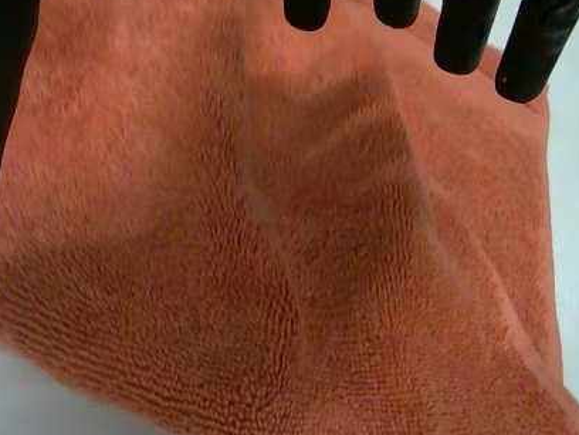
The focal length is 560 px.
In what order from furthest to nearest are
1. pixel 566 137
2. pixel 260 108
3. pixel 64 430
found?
pixel 566 137, pixel 260 108, pixel 64 430

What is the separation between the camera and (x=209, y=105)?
21.9 cm

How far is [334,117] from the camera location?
254 millimetres

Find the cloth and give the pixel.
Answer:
(305, 289)

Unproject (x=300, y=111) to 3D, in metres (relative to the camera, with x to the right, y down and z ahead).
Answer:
(0.005, -0.047, 0.251)

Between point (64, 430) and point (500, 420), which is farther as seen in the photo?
point (500, 420)

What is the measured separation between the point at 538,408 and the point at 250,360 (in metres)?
0.104

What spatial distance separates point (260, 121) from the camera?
23.8 centimetres

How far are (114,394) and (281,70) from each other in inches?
6.38

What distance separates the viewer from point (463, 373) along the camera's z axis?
193 mm

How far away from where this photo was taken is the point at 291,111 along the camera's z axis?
0.817 ft

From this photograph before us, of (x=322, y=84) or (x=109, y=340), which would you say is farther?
(x=322, y=84)

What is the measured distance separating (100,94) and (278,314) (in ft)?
0.353

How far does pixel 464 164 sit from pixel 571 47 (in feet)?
0.823

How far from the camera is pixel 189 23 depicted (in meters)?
0.233

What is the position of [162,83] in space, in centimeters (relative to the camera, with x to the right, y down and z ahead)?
(-5.0, -5.2, 21.9)

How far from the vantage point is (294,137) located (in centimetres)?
24.2

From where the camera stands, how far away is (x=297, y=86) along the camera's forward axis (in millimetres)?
258
